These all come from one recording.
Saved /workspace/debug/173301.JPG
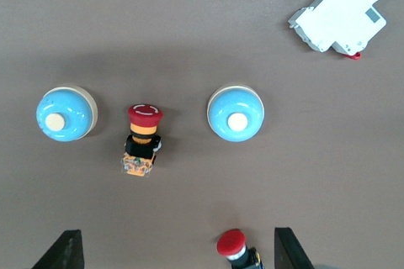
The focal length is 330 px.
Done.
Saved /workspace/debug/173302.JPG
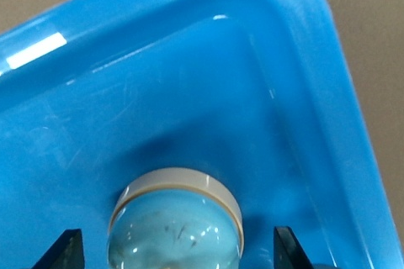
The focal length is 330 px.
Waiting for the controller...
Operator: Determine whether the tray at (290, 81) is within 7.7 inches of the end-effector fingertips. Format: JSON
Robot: {"value": true}
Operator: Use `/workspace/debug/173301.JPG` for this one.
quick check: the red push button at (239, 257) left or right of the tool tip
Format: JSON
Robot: {"value": "right"}
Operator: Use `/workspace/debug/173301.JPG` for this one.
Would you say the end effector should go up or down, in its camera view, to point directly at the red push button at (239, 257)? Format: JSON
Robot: {"value": "down"}
